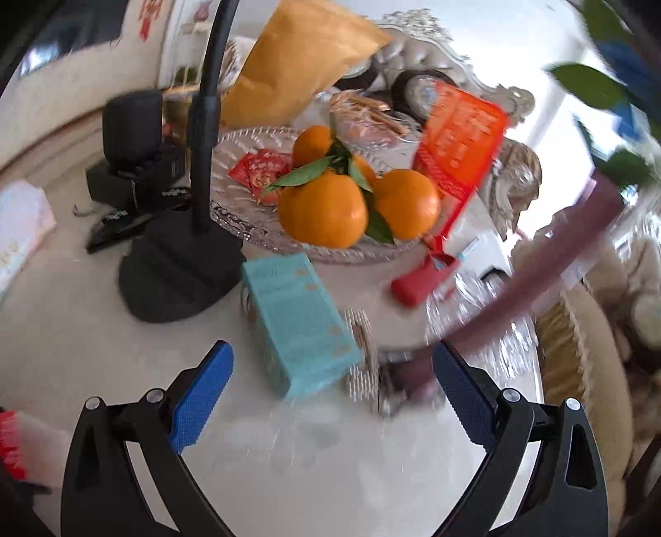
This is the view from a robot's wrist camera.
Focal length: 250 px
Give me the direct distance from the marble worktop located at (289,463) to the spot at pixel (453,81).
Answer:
Looks like 64.3 inches.
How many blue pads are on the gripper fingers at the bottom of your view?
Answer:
Two
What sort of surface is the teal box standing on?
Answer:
A pale, shiny tabletop
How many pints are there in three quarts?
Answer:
Six pints
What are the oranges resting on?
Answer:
A clear glass plate
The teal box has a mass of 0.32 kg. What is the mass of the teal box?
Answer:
0.32 kg
